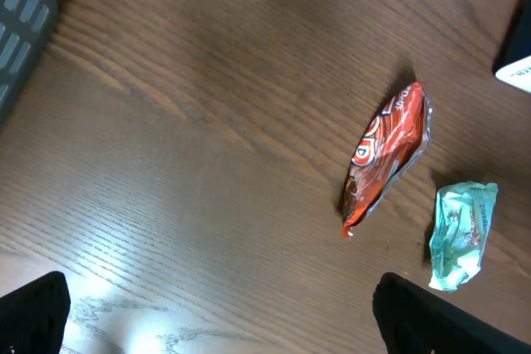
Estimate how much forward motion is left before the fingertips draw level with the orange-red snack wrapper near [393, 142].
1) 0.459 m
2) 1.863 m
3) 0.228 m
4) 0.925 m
3

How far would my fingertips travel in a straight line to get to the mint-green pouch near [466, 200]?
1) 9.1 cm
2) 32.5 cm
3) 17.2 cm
2

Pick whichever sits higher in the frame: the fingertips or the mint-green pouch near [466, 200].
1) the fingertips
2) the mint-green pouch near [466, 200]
2

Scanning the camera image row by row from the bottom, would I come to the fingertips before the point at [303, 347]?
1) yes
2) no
2

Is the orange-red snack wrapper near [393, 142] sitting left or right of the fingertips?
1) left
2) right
2

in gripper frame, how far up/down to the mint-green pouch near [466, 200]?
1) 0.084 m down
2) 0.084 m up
1

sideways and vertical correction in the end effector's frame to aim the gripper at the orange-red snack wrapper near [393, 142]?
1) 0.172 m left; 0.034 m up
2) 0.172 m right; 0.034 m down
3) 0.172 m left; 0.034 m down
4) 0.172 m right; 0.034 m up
2

